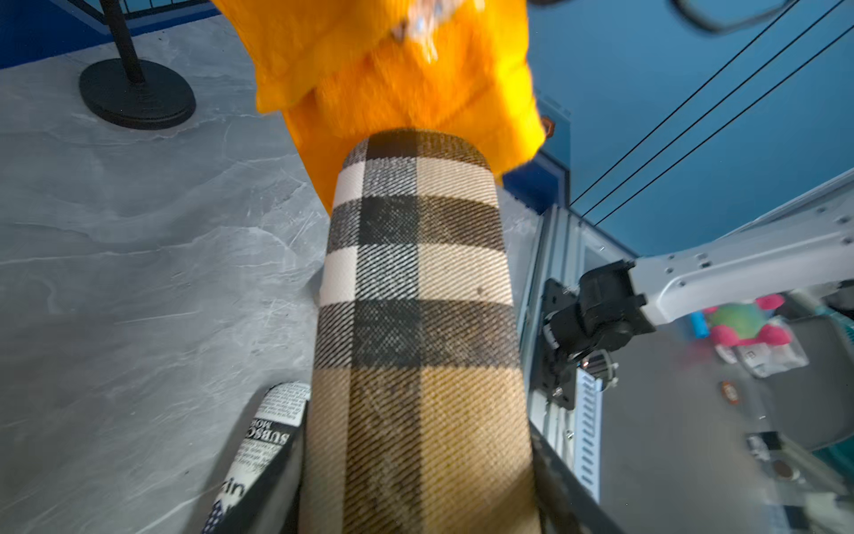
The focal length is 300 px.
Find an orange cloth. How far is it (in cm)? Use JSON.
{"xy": [351, 84], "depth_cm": 11.5}
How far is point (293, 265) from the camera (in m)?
0.37
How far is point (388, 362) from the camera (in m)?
0.07
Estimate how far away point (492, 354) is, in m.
0.08
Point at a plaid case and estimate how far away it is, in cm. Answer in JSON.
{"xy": [419, 438], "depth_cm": 6.8}
